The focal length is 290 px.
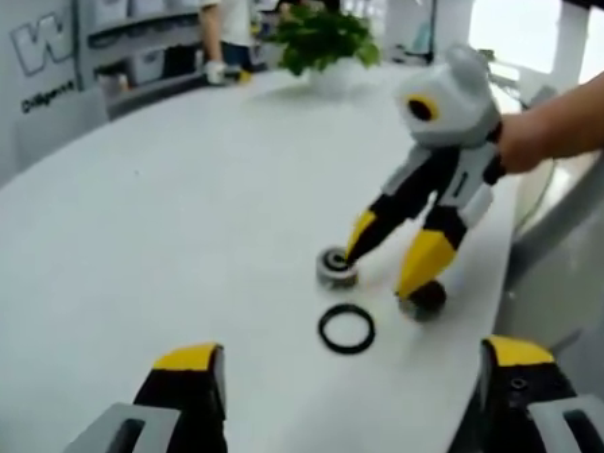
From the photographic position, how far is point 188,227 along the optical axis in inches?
13.61

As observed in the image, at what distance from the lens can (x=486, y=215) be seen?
0.333 m

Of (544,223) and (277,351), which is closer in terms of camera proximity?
(277,351)

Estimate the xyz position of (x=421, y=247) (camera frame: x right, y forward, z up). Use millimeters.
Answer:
(80, 181, -15)

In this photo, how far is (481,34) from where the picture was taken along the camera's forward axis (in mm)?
3300

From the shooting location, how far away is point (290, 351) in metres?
0.216

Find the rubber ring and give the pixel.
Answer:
(347,328)

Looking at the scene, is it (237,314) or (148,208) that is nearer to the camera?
(237,314)

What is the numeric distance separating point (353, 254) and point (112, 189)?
45.0 centimetres

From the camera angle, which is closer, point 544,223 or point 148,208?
point 544,223

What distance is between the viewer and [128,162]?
523 mm

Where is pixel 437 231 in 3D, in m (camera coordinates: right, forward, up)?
(0.090, 0.176, -0.004)

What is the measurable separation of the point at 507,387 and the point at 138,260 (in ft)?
1.155

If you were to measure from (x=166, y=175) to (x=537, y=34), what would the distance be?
5423mm

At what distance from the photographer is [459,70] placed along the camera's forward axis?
0.535 feet

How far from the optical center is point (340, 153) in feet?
1.606

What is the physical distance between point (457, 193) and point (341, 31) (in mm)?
715

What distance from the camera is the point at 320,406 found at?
178 millimetres
